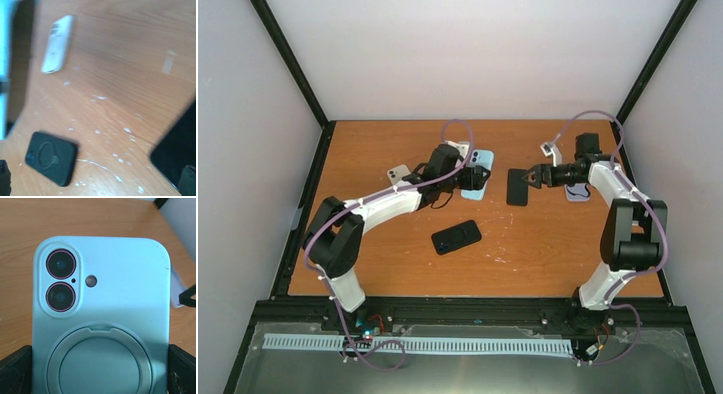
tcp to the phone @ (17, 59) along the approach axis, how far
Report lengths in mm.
Roughly 89 mm
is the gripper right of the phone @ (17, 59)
Yes
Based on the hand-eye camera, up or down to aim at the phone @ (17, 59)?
Up
